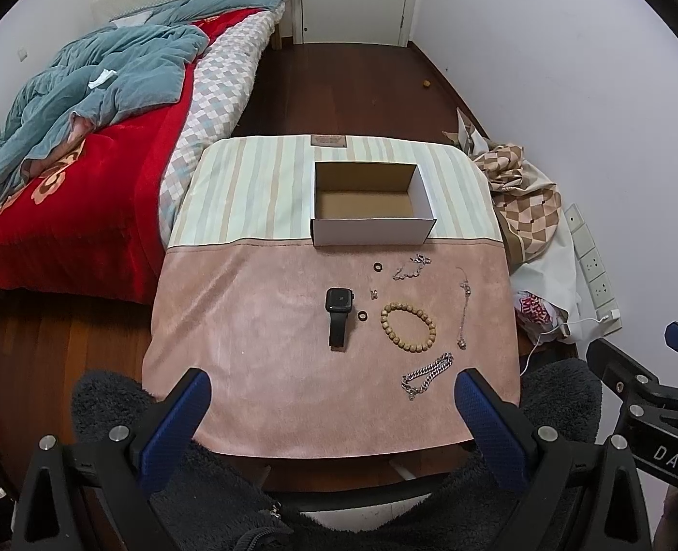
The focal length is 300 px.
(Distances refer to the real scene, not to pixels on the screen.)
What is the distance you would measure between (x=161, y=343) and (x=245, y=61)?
37.82 inches

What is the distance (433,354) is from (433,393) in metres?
0.055

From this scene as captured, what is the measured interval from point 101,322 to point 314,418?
37.58 inches

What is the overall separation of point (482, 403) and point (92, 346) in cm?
118.1

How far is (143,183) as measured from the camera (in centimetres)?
45.2

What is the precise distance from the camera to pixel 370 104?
4.716ft

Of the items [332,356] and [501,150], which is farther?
[501,150]

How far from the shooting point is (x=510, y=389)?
37.6cm

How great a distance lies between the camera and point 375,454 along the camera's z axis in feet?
1.098

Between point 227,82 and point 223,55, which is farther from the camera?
point 223,55

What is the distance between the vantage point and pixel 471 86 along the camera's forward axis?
1.286m

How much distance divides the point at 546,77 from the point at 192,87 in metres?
1.227

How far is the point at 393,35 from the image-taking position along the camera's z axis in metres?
1.844

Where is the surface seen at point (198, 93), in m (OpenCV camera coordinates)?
(-0.383, -0.509, 0.640)

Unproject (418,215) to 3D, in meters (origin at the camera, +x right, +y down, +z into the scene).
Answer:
(0.133, -0.101, 0.482)

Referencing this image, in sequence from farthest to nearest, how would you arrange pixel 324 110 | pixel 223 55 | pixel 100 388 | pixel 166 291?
pixel 324 110
pixel 223 55
pixel 166 291
pixel 100 388

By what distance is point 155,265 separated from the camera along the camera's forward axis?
53.1cm

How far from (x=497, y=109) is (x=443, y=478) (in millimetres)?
1480

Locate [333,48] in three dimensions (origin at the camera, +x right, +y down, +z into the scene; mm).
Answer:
(-26, -1802, 1846)

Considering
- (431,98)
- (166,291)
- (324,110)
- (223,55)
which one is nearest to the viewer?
(166,291)

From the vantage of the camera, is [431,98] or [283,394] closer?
[283,394]

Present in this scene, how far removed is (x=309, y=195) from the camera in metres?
0.514

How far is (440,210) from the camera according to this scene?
0.518m
